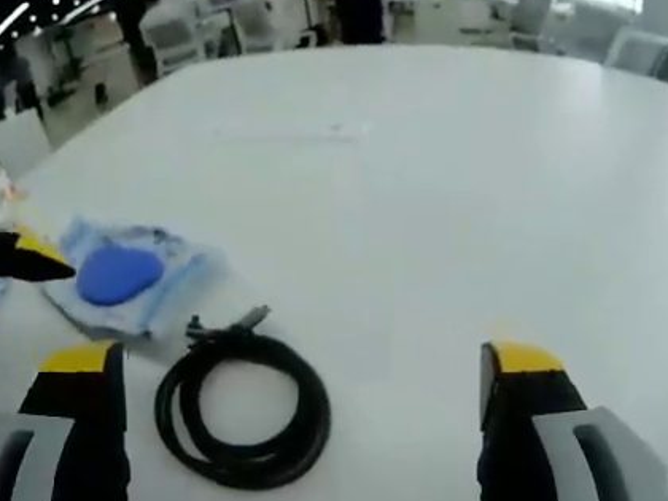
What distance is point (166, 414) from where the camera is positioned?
0.184 m

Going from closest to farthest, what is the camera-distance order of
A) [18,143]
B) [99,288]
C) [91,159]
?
1. [99,288]
2. [91,159]
3. [18,143]

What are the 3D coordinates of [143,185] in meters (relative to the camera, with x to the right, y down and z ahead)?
(-0.262, -0.084, 0.407)

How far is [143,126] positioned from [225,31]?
10.350 feet

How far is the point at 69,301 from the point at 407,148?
0.414 metres

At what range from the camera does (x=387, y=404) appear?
0.621ft

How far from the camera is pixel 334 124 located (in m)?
0.464

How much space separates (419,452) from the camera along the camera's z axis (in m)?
0.165

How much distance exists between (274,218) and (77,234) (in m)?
0.237

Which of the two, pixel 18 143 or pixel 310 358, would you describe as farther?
pixel 18 143

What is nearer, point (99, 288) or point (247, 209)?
point (99, 288)

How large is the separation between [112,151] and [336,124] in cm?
42.9

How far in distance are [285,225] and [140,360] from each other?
7.08 inches

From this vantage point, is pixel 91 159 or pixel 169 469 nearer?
pixel 169 469

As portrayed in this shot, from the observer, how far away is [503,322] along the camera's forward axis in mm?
217

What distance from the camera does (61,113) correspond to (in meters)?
3.382

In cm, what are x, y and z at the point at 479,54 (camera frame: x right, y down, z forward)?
(39.9, -49.1, 71.7)

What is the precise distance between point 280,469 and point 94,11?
599.7 centimetres

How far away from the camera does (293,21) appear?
2.176 m

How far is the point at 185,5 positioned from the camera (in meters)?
2.098

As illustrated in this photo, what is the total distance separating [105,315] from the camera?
0.772ft

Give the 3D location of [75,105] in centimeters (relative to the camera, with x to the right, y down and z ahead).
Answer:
(-374.5, -198.8, 350.2)

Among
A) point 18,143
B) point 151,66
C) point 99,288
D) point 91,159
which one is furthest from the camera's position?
point 151,66
